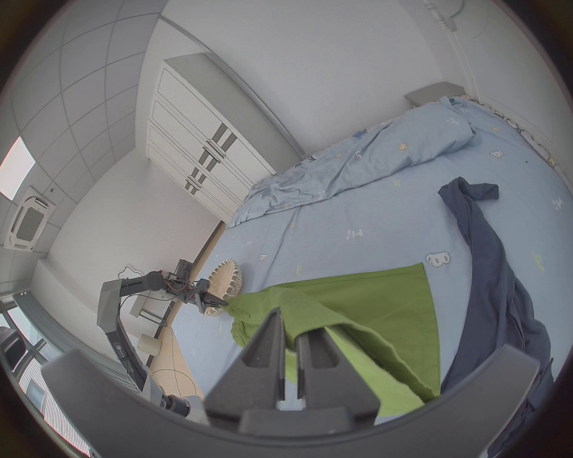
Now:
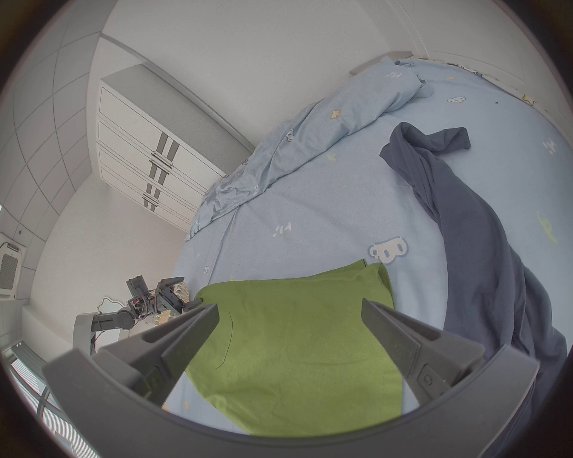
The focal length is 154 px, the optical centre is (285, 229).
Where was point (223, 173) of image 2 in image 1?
[273, 171]
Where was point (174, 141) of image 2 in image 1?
[232, 134]
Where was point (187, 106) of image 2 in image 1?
[245, 102]
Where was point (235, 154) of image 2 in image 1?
[284, 154]
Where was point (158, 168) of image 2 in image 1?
[210, 155]
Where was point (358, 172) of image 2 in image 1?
[419, 200]
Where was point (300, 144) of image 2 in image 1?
[369, 164]
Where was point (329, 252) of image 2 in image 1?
[396, 255]
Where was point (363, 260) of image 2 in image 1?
[421, 263]
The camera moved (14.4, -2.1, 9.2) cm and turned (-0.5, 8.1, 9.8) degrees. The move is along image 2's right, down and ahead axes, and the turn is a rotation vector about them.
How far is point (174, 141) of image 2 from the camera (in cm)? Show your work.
Match in image 1: (232, 134)
Lens distortion: too large to triangulate
Estimated depth: about 96.5 cm
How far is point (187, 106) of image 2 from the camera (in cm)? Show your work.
Match in image 1: (245, 102)
Lens distortion: too large to triangulate
Estimated depth: about 103.4 cm
